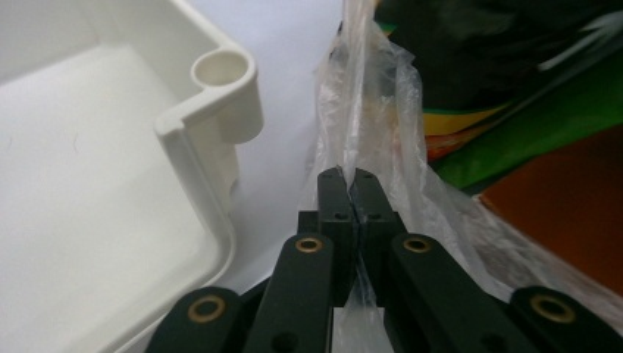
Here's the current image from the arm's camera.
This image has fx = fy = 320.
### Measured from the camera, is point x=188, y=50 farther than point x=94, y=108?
No

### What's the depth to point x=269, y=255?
About 143 millimetres

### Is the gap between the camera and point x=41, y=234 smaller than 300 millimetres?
Yes

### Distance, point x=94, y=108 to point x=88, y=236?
About 84 millimetres

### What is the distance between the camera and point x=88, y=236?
About 147 millimetres

